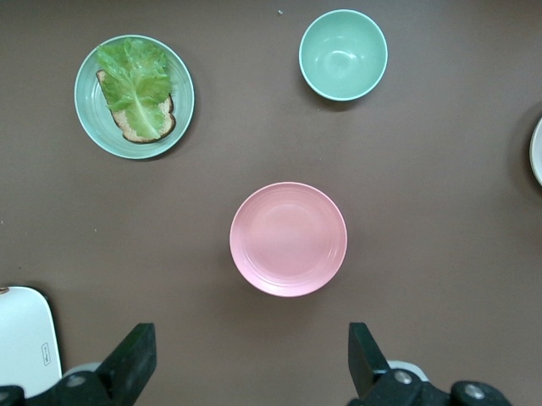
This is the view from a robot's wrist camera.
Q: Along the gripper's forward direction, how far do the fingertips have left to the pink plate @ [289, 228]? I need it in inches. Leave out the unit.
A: 16.1
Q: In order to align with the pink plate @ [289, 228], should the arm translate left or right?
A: right
